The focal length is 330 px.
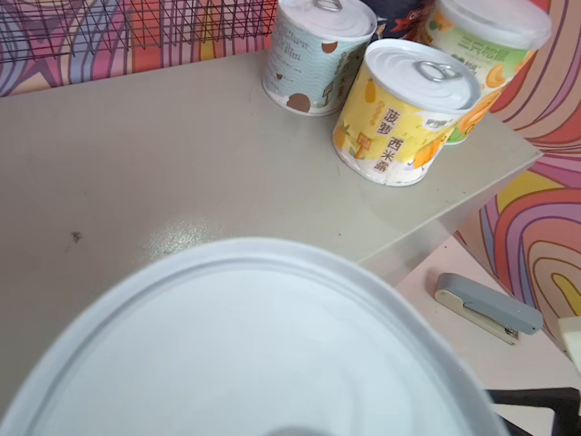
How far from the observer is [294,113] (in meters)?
0.268

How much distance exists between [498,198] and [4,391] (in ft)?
2.596

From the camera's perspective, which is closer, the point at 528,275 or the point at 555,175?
the point at 555,175

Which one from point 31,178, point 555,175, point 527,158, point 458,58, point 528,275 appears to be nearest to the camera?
point 31,178

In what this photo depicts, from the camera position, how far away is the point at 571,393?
0.298 meters

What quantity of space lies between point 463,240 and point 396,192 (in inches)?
25.37

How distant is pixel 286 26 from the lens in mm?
229

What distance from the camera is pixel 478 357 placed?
0.597 meters

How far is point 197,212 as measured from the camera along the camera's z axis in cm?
19.0

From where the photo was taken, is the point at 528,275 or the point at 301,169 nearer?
the point at 301,169

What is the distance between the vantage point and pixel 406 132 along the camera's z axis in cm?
21.0

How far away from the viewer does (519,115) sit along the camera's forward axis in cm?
63.2

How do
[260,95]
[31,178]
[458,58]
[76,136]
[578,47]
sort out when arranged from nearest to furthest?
[31,178] < [76,136] < [458,58] < [260,95] < [578,47]

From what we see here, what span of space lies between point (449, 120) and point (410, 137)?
2.2 cm

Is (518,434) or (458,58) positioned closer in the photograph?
(458,58)

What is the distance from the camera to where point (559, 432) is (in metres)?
0.294

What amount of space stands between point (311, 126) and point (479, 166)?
0.138m

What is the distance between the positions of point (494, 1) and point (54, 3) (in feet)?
1.392

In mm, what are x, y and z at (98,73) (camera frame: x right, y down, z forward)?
(-265, -186, 411)

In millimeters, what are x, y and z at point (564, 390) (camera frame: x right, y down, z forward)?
(217, 129, 302)

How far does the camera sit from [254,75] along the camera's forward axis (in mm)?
284

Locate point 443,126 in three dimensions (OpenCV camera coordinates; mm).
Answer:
(90, -52, 210)

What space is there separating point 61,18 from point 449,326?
0.720 meters
